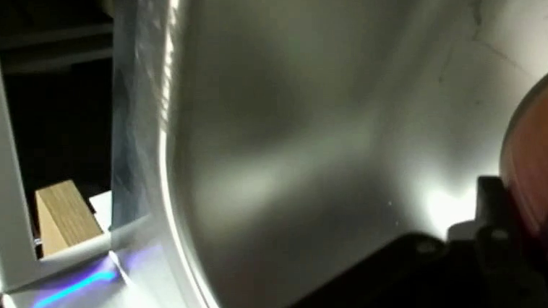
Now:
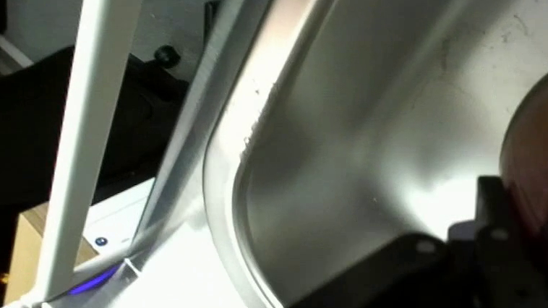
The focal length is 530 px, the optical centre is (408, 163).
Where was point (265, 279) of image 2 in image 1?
[217, 298]
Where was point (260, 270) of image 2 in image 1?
[210, 285]
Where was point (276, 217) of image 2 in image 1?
[239, 215]
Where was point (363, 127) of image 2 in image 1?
[369, 103]
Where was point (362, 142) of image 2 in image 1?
[370, 123]
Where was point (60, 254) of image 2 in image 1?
[0, 241]
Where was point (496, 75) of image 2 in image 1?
out of view
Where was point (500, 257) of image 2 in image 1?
on the gripper
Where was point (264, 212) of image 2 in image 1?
[220, 206]
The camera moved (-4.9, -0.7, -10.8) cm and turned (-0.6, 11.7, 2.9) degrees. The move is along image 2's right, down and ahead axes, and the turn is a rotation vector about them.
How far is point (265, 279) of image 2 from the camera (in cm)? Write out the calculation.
In image 1: (217, 298)
Lens distortion: small
Corrected for the turn = (217, 298) rotated by (0.6, -11.7, -2.9) degrees = (92, 319)
Shift in x = 92 - 265 = -173 px
Pixels from centre = 92 - 408 = -316 px
Depth = (focal length × move right - pixels from centre × move ahead) / shift = (530 × (-4.9) - (-316) × (-10.8)) / (-173) = (-2597 - 3412.8) / (-173) = -6009.8 / (-173) = 34.7 cm
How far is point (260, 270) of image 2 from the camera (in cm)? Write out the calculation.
In image 1: (210, 285)
Lens distortion: small
Corrected for the turn = (210, 285) rotated by (0.6, -11.7, -2.9) degrees = (83, 305)
Shift in x = 83 - 260 = -177 px
Pixels from centre = 83 - 408 = -325 px
Depth = (focal length × move right - pixels from centre × move ahead) / shift = (530 × (-4.9) - (-325) × (-10.8)) / (-177) = (-2597 - 3510) / (-177) = -6107 / (-177) = 34.5 cm
